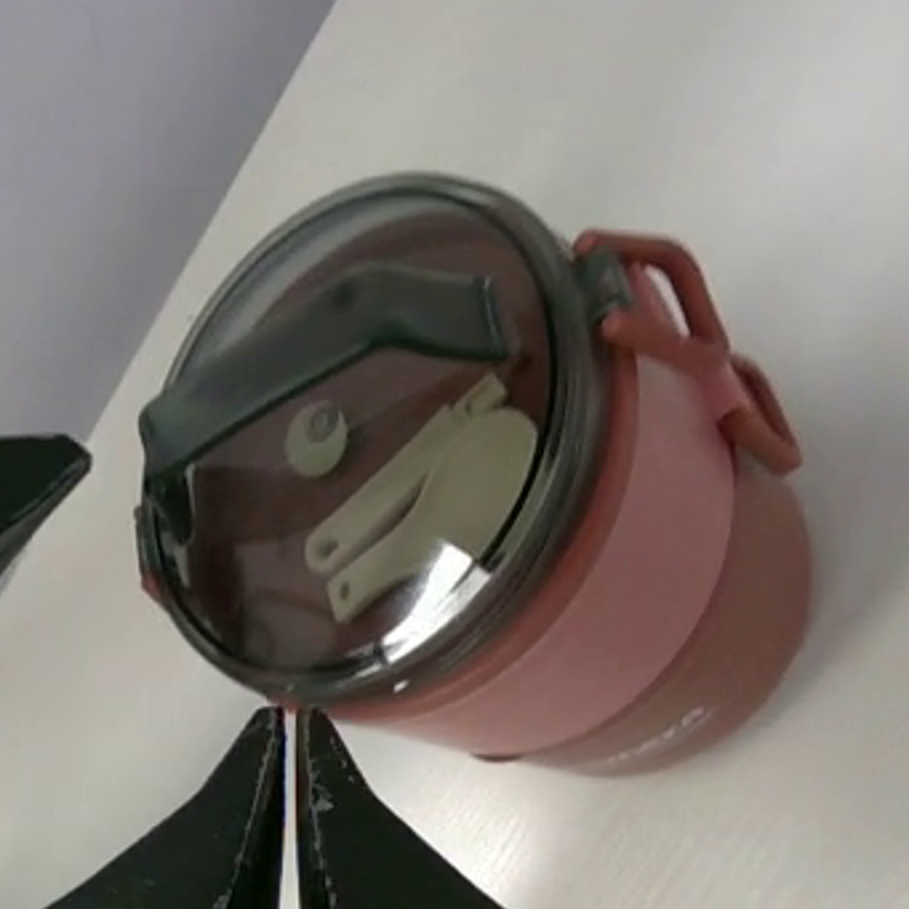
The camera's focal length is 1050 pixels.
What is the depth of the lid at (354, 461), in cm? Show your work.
True span ≈ 13.9 cm
Edges: (217, 663), (526, 212)
Span in the image = √((526 - 217)² + (663 - 212)²) = 547 px
Depth = focal length × true span / span in the image = 1050 × 13.9 / 547 = 26.7 cm
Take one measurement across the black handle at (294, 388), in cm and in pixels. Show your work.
True span ≈ 9.8 cm
Edges: (145, 473), (488, 279)
Span in the image = √((488 - 145)² + (473 - 279)²) = 394 px
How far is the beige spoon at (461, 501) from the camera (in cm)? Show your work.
True span ≈ 5.3 cm
Edges: (389, 588), (530, 421)
Span in the image = √((530 - 389)² + (588 - 421)²) = 219 px
Depth = focal length × true span / span in the image = 1050 × 5.3 / 219 = 25.4 cm
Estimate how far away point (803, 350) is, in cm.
38.1
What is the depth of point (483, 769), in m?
0.425
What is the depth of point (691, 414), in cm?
26.8
